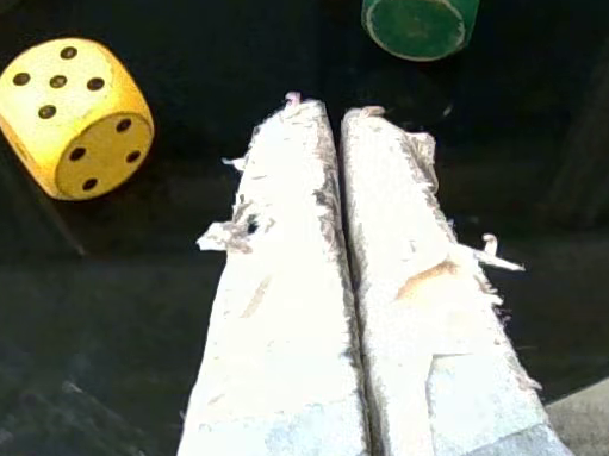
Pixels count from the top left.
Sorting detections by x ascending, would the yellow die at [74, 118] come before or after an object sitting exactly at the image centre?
Before
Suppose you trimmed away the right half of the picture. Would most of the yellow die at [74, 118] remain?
Yes
